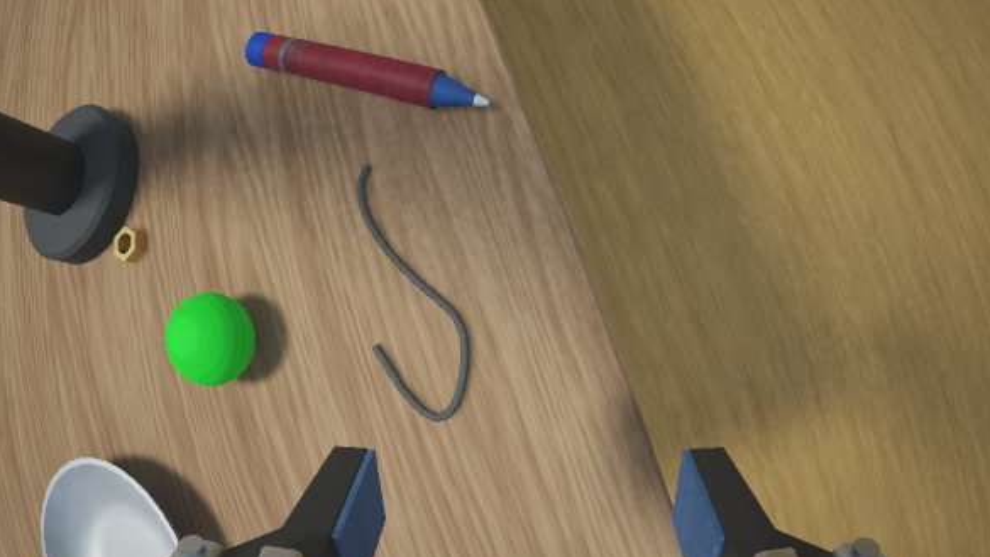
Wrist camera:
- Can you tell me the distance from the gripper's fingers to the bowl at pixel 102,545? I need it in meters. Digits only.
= 0.281
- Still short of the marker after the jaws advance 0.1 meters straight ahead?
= Yes.
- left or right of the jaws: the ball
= left
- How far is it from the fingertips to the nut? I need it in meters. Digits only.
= 0.248
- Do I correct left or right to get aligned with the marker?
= left
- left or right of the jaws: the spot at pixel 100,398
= left
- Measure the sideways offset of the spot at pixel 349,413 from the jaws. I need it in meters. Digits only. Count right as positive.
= -0.074
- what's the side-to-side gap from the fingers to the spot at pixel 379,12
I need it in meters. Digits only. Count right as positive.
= -0.072
